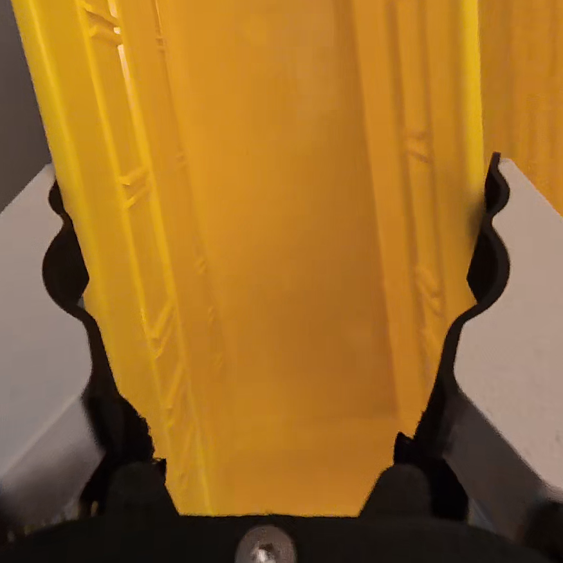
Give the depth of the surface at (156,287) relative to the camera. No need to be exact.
0.17 metres
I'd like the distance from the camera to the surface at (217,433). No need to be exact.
0.23 metres
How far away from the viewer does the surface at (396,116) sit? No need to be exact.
0.16 metres
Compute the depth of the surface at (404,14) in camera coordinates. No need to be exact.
0.14 metres
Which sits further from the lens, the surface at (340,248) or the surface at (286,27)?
the surface at (340,248)
